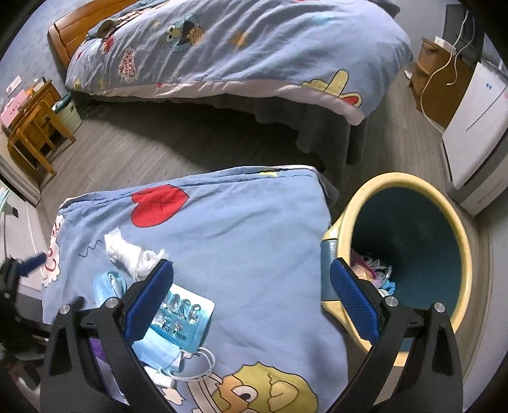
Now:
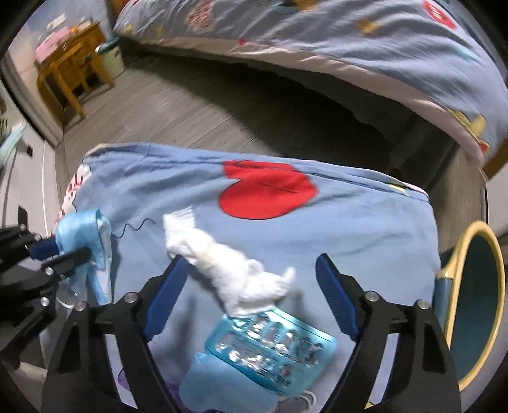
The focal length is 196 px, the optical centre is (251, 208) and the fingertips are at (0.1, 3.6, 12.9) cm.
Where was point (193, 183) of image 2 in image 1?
[117, 212]
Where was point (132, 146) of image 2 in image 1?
[85, 196]
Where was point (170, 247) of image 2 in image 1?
[107, 253]
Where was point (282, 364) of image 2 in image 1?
[175, 320]
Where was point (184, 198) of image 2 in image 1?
[113, 222]
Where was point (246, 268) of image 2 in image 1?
[144, 256]
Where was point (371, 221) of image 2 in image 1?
[233, 208]
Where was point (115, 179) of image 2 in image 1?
[78, 220]
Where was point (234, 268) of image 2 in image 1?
[131, 255]
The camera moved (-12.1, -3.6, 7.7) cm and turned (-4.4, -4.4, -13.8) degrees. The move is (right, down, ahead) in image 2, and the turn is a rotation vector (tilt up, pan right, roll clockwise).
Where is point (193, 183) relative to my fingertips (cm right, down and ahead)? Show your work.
Same point in image 1: (117, 212)
Lens distortion: too large to triangulate
Estimated depth ≈ 18.4 cm
Right of the camera ≈ -5.7 cm
Down from the camera ≈ -2.4 cm
From the fingertips = (right, down, depth) − fingertips = (-5.7, -2.4, 18.4) − (0.1, 3.6, 12.9) = (-5.8, -6.0, 5.5) cm
Between the fingers? no
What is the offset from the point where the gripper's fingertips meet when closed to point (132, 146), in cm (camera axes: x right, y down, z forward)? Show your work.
Same point in image 1: (85, 196)
Lens distortion: too large to triangulate
Estimated depth ≈ 20.5 cm
Right of the camera ≈ -15.0 cm
Down from the camera ≈ -7.8 cm
From the fingertips = (right, down, depth) − fingertips = (-15.0, -7.8, 20.5) − (0.1, 3.6, 12.9) = (-15.1, -11.4, 7.6) cm
Between the fingers? no
